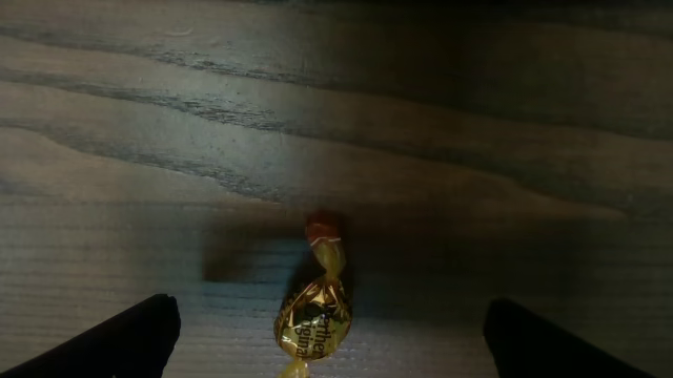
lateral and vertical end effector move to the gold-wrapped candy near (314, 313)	0.006 m left, 0.002 m down.
